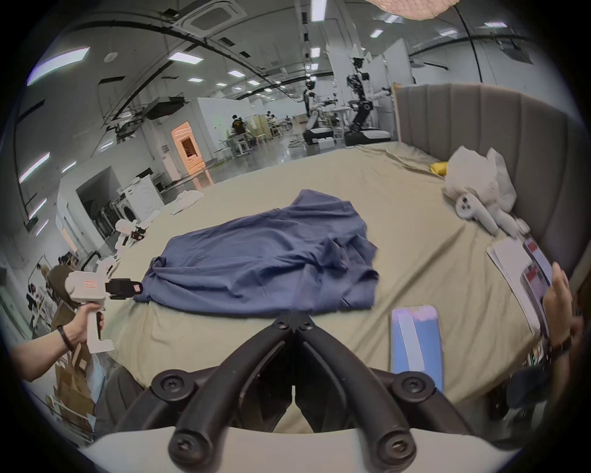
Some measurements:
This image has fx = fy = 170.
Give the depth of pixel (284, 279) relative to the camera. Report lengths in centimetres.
Approximately 30.6 centimetres.
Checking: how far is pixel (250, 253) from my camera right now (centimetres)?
39.8 centimetres.
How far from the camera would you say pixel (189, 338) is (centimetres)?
Somewhere near 25.1 centimetres.
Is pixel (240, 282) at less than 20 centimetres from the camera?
nope
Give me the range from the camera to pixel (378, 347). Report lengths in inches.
The depth is 7.1 inches.
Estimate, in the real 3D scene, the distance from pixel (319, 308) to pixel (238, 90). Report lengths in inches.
Estimated: 323.5 inches.
